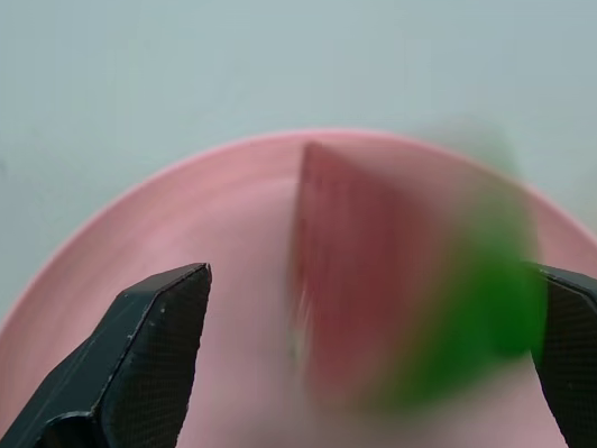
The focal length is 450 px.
The surface at (199, 186) and the pink plate at (132, 271) sit about 0.04 m from each other.
The surface at (263, 74) and the surface at (148, 189) sit about 0.08 m from each other.
The surface at (134, 344) and the surface at (210, 192) sit about 0.10 m from each other.
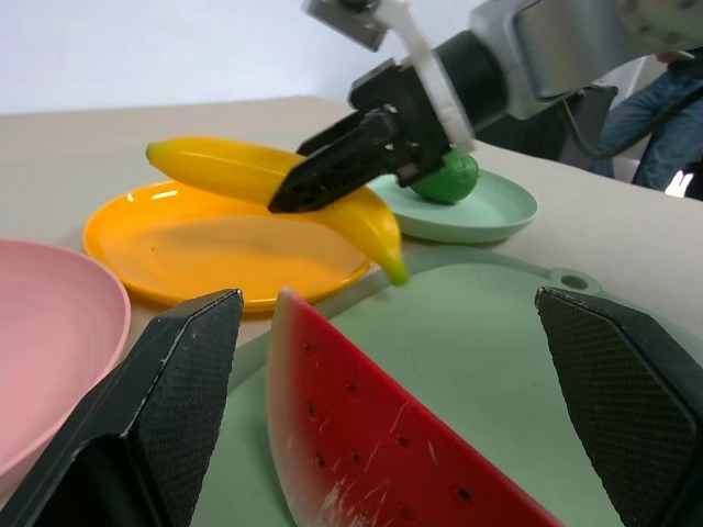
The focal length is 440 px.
The surface at (513, 240) and the mint plate at (494, 212) sit about 0.05 m from each other.
The surface at (480, 208) and the surface at (528, 505) sit about 0.37 m from each other.
The surface at (491, 304) and the surface at (566, 317) sit about 0.20 m from each other.
